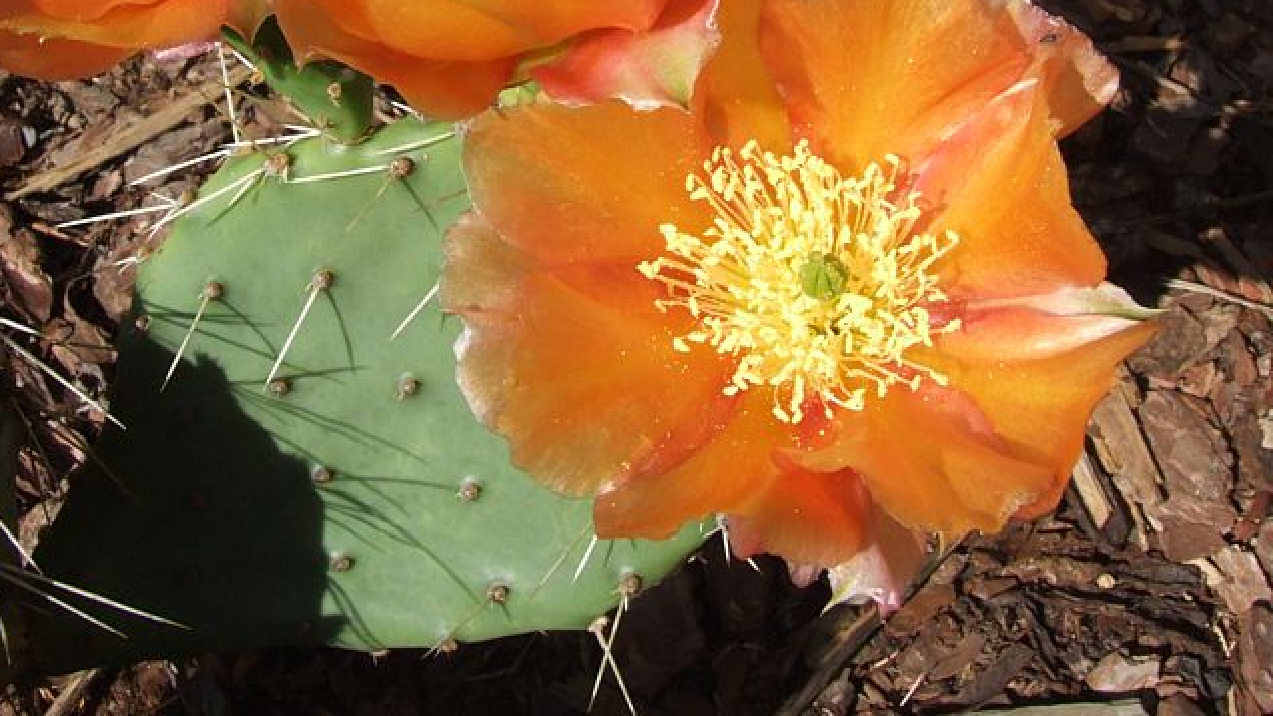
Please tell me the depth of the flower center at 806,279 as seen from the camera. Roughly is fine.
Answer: 28 centimetres
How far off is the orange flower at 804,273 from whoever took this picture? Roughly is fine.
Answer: 28 centimetres
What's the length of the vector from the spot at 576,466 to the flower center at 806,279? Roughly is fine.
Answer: 4 centimetres
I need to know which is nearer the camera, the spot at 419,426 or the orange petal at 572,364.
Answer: the orange petal at 572,364
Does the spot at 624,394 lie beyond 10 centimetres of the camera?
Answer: yep
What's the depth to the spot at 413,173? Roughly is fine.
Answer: 30 centimetres
